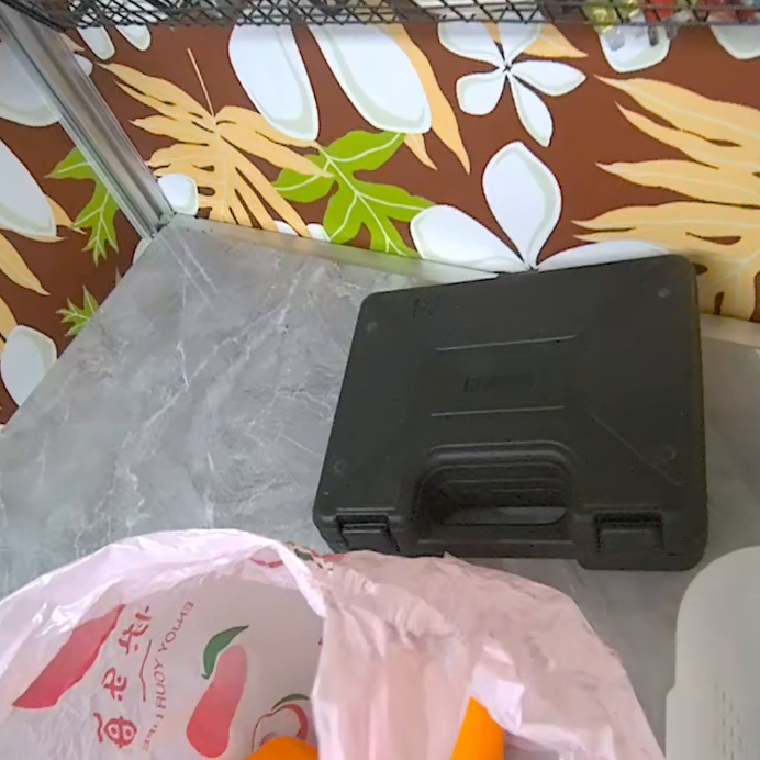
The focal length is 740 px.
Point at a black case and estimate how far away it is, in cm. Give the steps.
Location: (516, 433)
Edge pixels: (336, 412), (702, 412)
Apparent span = 702 - 336 = 366 px
Real span ~ 22.5 cm
Distance = focal length * real span / apparent span = 740 * 22.5 / 366 = 45.5 cm
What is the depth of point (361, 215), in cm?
67.6
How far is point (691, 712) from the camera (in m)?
0.298
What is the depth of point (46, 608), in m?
0.218
